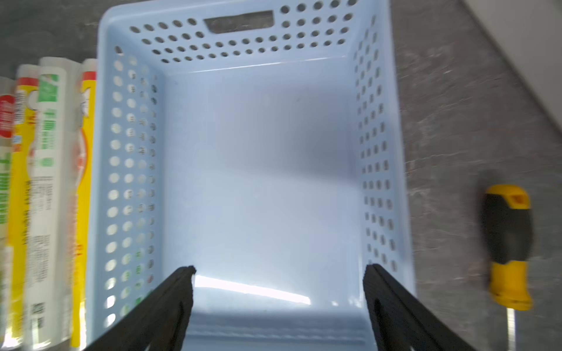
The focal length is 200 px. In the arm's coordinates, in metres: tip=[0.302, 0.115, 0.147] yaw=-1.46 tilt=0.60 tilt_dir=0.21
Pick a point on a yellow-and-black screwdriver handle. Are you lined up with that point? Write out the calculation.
Yellow-and-black screwdriver handle: at (507, 244)
Where the gripper would land if lowered straight down: (285, 233)
Error right in the picture ~ 0.210 m
Error up in the picture ~ 0.000 m
Picture right, in the arm's axes = (cos(yaw), sin(yaw)) = (cos(-1.46), sin(-1.46)) = (0.111, -0.994)
Picture up, in the arm's axes = (-sin(yaw), cos(yaw)) = (0.994, 0.111)
Move = error right * picture right + error up * picture up = 0.210 * (0.111, -0.994) + 0.000 * (0.994, 0.111) = (0.023, -0.209) m
New position = tip + move = (0.302, 0.115) + (0.023, -0.209) = (0.325, -0.094) m
Distance to move = sqrt(0.023**2 + (-0.209)**2) = 0.210 m
Lined up (within 0.02 m)? 0.210 >= 0.02, so no
